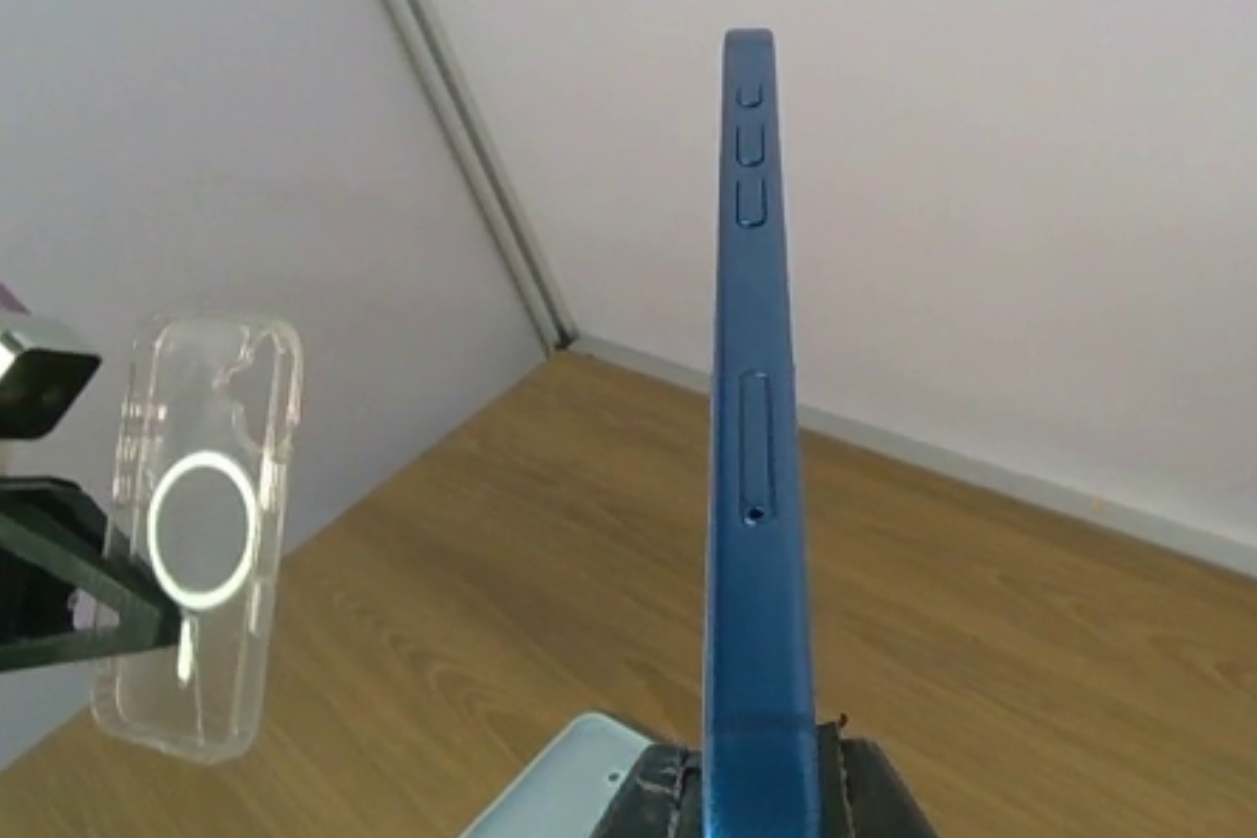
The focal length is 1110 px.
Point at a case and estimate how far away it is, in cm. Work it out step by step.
Location: (216, 377)
Opposite edges: (169, 750), (222, 314)
Apparent span = √((222 − 169)² + (750 − 314)²) = 439 px
Physical span ≈ 15.4 cm
Distance from the camera = focal length × physical span / apparent span = 1110 × 15.4 / 439 = 38.9 cm
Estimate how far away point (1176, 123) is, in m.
0.482
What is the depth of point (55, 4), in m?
0.711
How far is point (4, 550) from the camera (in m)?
0.382
